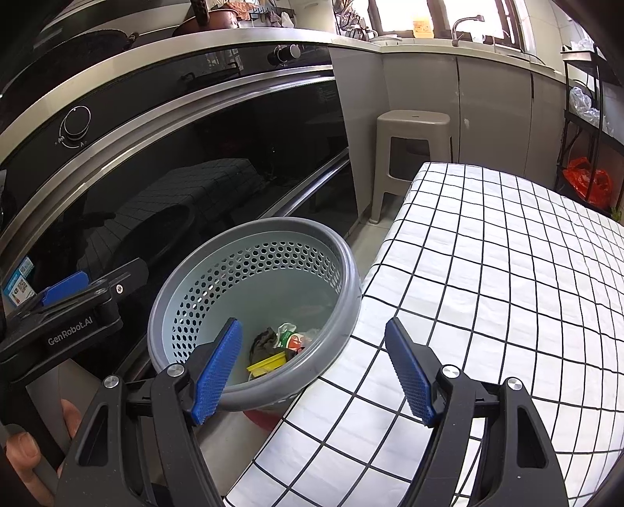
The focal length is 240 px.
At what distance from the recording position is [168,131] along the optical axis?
274mm

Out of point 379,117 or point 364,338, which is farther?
point 379,117

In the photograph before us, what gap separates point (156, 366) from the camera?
0.633 ft

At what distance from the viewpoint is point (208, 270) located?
35.5cm

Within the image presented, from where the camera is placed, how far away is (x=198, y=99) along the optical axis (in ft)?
0.953

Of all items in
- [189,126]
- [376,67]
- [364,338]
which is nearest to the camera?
[364,338]

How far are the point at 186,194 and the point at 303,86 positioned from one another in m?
0.394

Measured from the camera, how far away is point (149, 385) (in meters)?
0.066

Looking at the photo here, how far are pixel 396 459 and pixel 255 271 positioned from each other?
0.341 meters

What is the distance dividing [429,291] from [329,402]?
14.5 cm

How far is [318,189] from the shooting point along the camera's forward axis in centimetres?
65.1

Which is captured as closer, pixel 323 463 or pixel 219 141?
pixel 323 463

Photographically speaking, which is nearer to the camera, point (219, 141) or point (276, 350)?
point (219, 141)

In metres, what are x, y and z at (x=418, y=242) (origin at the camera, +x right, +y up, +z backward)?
(0.130, 0.029, -0.278)

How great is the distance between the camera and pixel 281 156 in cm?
50.1

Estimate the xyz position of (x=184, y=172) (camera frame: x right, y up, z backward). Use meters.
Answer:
(-0.211, 0.152, -0.329)

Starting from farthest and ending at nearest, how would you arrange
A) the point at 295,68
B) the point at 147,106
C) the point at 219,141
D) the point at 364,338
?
1. the point at 295,68
2. the point at 219,141
3. the point at 147,106
4. the point at 364,338

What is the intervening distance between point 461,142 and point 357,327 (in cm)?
110.9

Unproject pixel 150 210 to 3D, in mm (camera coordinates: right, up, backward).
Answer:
(-251, 87, -300)

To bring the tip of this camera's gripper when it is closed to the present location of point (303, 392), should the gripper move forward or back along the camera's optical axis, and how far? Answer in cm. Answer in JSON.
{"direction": "forward", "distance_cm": 5.0}

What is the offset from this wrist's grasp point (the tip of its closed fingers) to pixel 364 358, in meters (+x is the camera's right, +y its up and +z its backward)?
(0.042, -0.042, -0.063)

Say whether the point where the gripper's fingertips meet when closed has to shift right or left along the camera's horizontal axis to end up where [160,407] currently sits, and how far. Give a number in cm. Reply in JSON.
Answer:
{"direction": "left", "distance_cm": 4.7}

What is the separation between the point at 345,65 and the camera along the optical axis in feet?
1.879

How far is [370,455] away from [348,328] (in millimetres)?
111

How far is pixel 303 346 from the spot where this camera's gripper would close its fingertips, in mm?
330

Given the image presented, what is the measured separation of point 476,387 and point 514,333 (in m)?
0.167

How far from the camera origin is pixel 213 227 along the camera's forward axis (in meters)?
0.416
